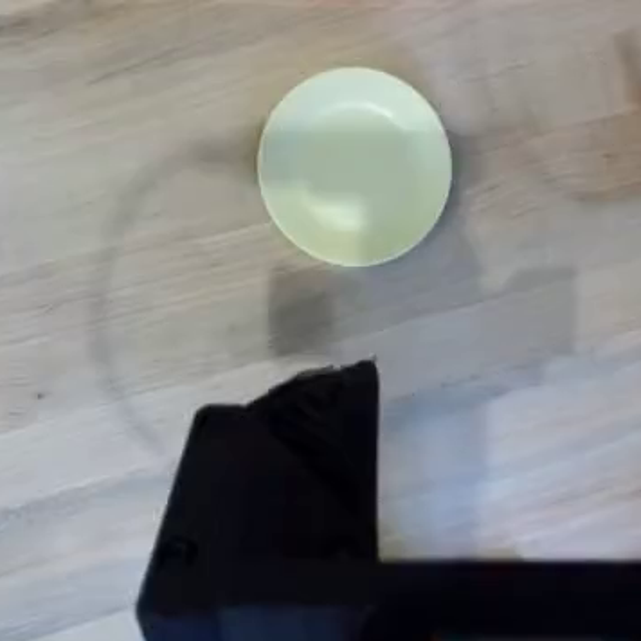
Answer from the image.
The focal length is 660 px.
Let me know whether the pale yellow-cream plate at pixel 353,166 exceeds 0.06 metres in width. Yes.
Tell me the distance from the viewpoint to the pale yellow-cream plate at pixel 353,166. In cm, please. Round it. It's about 39 centimetres away.
